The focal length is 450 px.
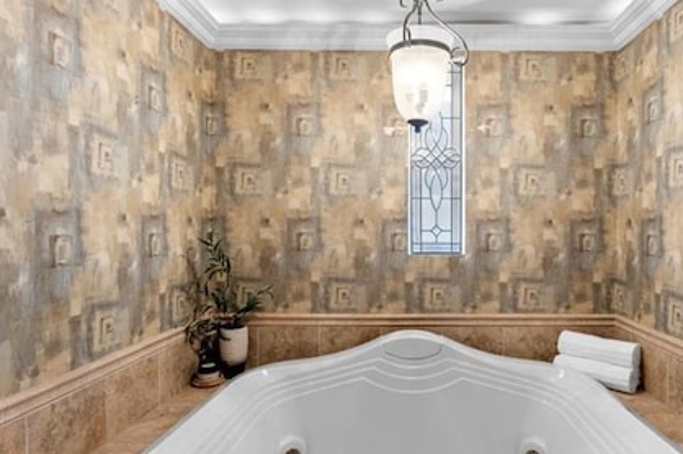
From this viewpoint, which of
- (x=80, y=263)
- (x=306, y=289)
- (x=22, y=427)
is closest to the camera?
(x=22, y=427)

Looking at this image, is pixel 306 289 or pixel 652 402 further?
pixel 306 289

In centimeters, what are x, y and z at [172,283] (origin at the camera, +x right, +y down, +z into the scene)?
(-77, 27, 221)

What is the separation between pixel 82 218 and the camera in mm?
1654

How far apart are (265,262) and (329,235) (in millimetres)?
383

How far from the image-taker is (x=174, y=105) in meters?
2.26

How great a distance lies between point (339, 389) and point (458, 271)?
2.93ft

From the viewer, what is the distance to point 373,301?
2458 millimetres

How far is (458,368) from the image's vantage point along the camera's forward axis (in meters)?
2.15

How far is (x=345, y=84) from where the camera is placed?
252cm

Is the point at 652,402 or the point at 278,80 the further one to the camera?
the point at 278,80

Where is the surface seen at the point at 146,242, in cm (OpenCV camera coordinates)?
(-81, 7, 202)

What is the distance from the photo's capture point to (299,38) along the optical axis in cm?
254

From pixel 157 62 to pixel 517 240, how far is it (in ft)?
6.39

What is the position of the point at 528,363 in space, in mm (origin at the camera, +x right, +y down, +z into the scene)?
(927, 674, 2054)

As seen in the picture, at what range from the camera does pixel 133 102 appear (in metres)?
1.95

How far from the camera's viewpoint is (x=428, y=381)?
2.16 meters

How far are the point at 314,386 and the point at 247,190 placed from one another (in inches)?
44.3

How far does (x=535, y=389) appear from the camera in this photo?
1.97 metres

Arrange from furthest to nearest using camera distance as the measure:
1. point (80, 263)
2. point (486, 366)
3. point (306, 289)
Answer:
point (306, 289) → point (486, 366) → point (80, 263)

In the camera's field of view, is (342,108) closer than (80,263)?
No

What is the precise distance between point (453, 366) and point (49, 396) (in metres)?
1.61

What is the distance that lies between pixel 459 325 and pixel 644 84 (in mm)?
1518
